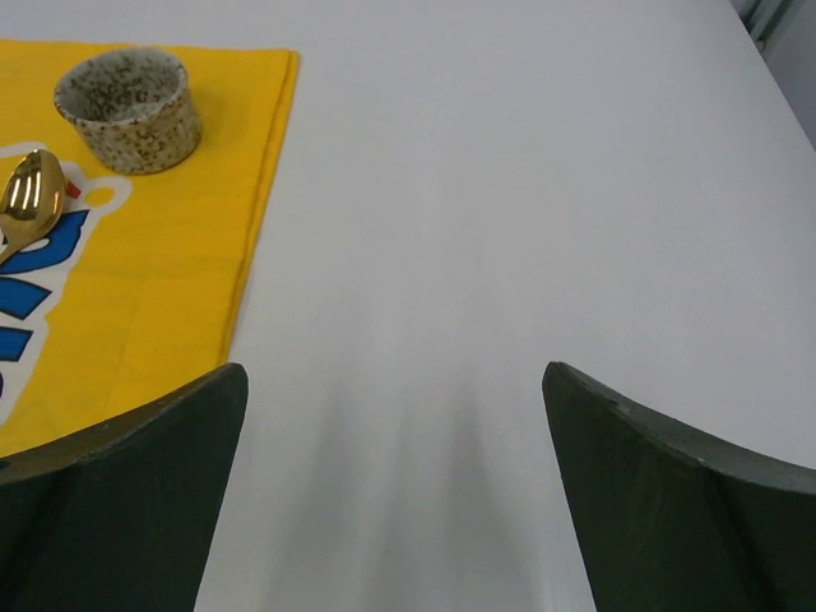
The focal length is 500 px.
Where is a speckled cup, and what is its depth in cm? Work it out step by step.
Pixel: (125, 98)
Edge pixels: (109, 53), (149, 173)
Size in pixels = √((149 - 109)² + (173 - 53)²) = 126 px
Real size ≈ 7.6 cm
Depth = focal length × real size / size in pixels = 500 × 7.6 / 126 = 30.2 cm
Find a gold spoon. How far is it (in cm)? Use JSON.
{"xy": [32, 203], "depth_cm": 26.4}
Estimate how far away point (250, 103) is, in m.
0.328
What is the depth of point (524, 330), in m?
0.246
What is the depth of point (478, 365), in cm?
23.6
